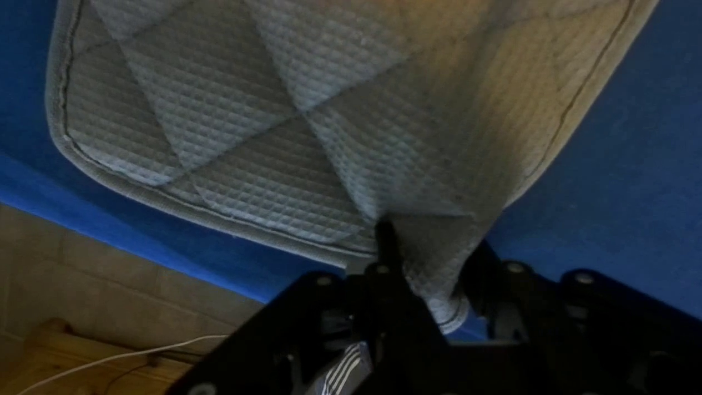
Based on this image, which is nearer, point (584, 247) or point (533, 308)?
point (533, 308)

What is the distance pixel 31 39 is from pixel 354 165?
0.474 feet

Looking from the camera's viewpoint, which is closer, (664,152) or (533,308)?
(533,308)

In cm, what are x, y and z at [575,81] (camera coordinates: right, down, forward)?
(7.8, -4.0, 14.1)

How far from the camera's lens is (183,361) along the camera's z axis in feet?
4.01

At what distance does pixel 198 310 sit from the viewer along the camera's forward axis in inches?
48.10

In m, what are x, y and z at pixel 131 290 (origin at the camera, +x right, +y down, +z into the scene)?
(-0.660, 0.282, 1.230)

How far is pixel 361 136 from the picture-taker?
0.15 meters

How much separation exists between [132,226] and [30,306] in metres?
1.47

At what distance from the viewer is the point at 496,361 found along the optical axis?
9.0 centimetres

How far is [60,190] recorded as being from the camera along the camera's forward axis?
18.2cm

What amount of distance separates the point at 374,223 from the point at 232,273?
0.07 meters

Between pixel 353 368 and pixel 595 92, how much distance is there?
507 millimetres

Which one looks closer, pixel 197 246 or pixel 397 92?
pixel 397 92

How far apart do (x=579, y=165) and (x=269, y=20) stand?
133 mm

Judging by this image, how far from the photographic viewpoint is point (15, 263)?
4.132ft

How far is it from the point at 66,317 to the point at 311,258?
4.740 feet

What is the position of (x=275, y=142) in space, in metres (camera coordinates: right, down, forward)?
(-0.030, -0.022, 0.161)

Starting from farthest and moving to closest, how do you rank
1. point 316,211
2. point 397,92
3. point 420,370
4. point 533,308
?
1. point 316,211
2. point 397,92
3. point 533,308
4. point 420,370

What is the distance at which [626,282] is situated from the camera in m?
0.18

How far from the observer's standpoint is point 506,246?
17.6 cm

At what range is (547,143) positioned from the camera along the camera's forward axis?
0.478ft

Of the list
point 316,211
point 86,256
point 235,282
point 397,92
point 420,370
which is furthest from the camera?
point 86,256
